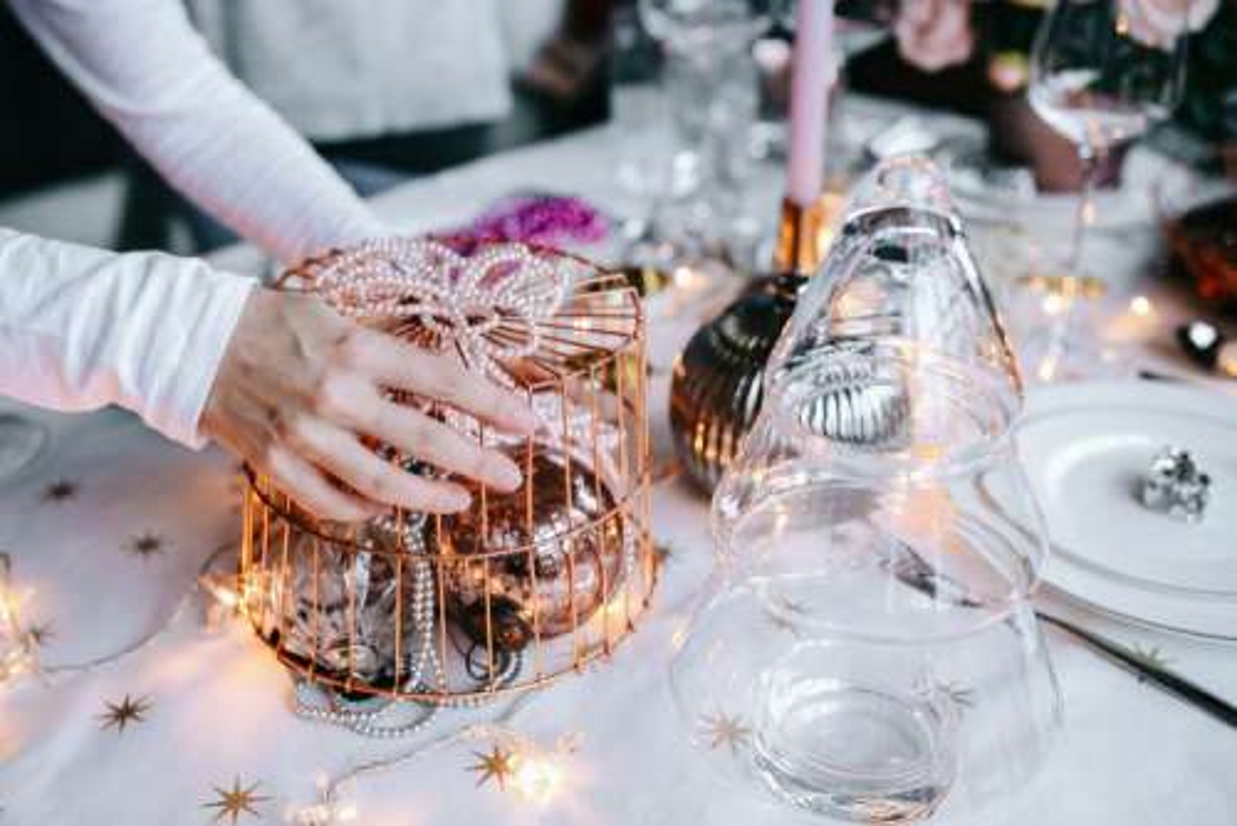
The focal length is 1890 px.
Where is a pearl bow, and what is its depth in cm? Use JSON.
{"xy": [451, 295], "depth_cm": 101.0}
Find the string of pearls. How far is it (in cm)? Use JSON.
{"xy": [416, 664], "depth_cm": 101.1}
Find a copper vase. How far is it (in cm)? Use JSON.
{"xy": [740, 349], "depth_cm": 112.1}
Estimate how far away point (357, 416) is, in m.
0.953
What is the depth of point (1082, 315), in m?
1.397
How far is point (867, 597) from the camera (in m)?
1.068
